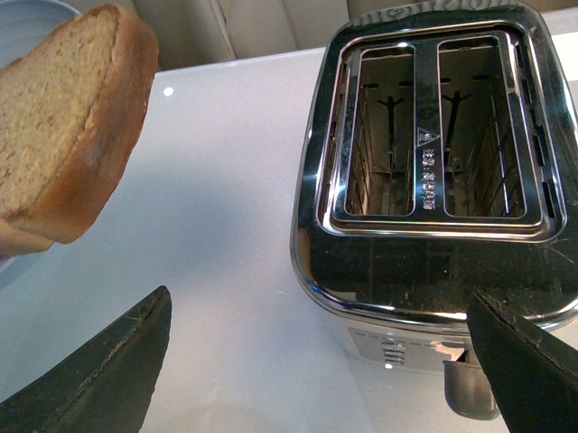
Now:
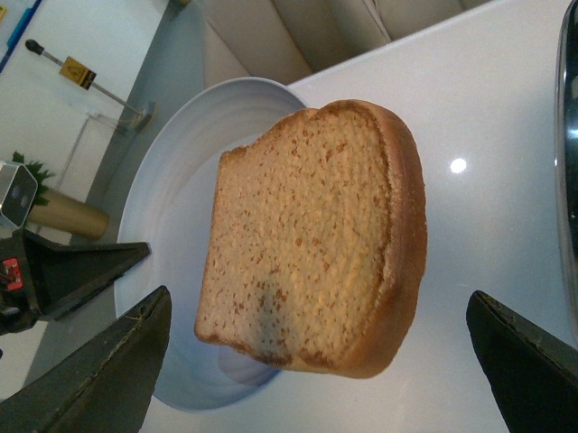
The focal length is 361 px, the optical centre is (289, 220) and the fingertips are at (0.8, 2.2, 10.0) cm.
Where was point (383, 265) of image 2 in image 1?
[87, 118]
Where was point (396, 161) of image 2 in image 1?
[125, 43]
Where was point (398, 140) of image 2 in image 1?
[133, 32]
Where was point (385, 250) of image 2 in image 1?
[92, 107]
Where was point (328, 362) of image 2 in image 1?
[24, 211]
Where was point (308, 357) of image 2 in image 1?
[10, 215]
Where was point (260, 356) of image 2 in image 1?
out of view
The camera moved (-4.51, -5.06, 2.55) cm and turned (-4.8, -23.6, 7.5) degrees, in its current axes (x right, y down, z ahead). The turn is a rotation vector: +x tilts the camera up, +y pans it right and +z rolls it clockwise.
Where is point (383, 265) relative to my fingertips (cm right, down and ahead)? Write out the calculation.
In image 1: (87, 118)
Lens distortion: small
Corrected for the turn = (87, 118) rotated by (4.8, 23.6, -7.5) degrees = (239, 115)
Disparity in y = 115 - 265 = -150 px
Pixels from centre = 115 - 220 = -105 px
Depth = (focal length * move down - pixels from centre * move ahead) / disparity = (361 * (-5.06) - (-105) * 2.55) / (-150) = (-1826.66 - (-267.75)) / (-150) = -1558.91 / (-150) = 10.4 cm
Right of the camera = (x - centre x) * depth / focal length = (383 - 289) * 10.4 / 361 = 2.7 cm
Down from the camera = (y - centre y) * depth / focal length = (265 - 220) * 10.4 / 361 = 1.3 cm
From the fingertips = (right, down, depth) - fingertips = (2.7, 1.3, 10.4) - (0.8, 2.2, 10.0) = (1.9, -0.9, 0.4) cm
Would closing now pinch that exact spot? maybe
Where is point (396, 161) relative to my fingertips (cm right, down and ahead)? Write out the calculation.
In image 1: (125, 43)
Lens distortion: small
Corrected for the turn = (125, 43) rotated by (4.8, 23.6, -7.5) degrees = (259, 37)
Disparity in x = 259 - 396 = -137 px
Pixels from centre = 259 - 289 = -30 px
Depth = (focal length * move right - pixels from centre * move ahead) / disparity = (361 * (-4.51) - (-30) * 2.55) / (-137) = (-1628.11 - (-76.5)) / (-137) = -1551.61 / (-137) = 11.3 cm
Right of the camera = (x - centre x) * depth / focal length = (396 - 289) * 11.3 / 361 = 3.3 cm
Down from the camera = (y - centre y) * depth / focal length = (161 - 220) * 11.3 / 361 = -1.8 cm
From the fingertips = (right, down, depth) - fingertips = (3.3, -1.8, 11.3) - (0.8, 2.2, 10.0) = (2.5, -4.0, 1.3) cm
Would closing now pinch that exact spot? no
